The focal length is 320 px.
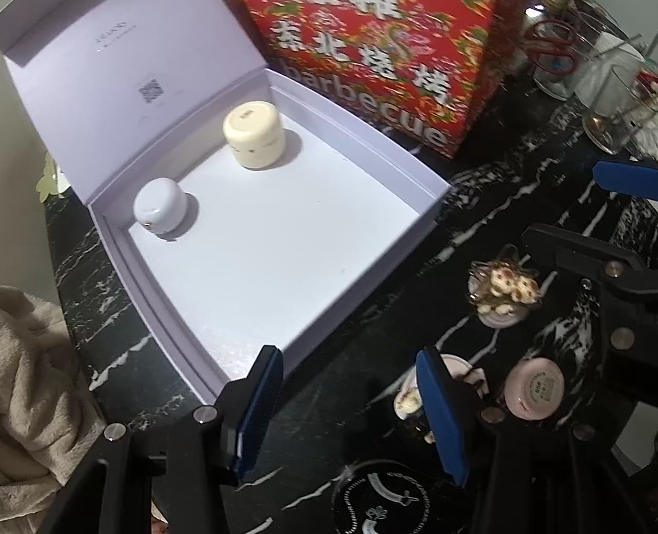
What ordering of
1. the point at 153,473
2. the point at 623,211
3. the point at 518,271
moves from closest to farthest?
the point at 153,473 < the point at 518,271 < the point at 623,211

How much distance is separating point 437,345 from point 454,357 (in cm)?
2.6

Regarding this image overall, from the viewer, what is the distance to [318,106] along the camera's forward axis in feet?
0.884

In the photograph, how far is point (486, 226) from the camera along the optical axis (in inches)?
10.47

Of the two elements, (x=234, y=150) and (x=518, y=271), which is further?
(x=234, y=150)

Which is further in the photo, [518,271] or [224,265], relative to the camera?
[224,265]

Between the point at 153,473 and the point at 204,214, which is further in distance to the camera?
the point at 204,214

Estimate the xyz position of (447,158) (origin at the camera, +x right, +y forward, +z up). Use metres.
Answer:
(0.117, 0.295, 0.109)

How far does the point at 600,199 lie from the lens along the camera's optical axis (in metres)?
0.274

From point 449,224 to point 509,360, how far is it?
5.08 inches

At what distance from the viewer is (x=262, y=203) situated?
28.0 cm

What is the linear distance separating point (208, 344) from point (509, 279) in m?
0.229

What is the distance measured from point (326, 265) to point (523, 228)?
0.189 metres

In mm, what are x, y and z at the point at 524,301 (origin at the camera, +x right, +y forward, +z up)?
(134, 191, -24)

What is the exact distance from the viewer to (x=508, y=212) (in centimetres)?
27.1

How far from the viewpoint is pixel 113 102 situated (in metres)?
0.216

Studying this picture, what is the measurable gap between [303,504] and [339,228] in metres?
0.225

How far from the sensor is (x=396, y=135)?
1.012 feet

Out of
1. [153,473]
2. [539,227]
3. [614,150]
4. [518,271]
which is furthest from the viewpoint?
[614,150]

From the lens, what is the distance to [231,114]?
0.261 metres

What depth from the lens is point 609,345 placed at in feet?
0.190

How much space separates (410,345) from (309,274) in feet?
0.315

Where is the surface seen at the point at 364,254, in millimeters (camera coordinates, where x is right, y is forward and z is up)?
(28, 258, 10)
